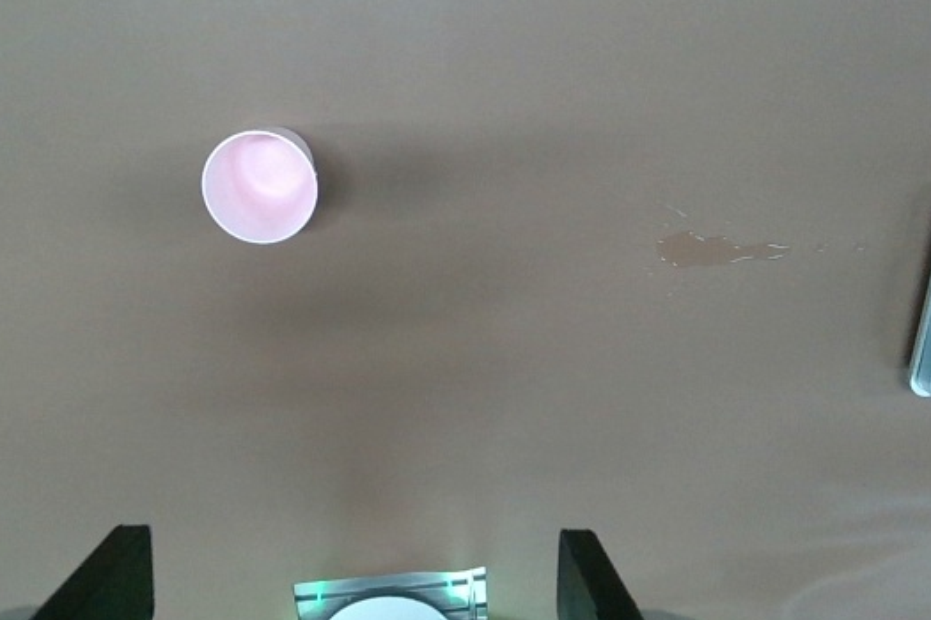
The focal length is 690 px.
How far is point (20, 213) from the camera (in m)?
0.54
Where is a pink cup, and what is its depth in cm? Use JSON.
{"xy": [258, 183], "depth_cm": 52.9}
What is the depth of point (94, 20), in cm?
48.7
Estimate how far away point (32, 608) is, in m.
0.70
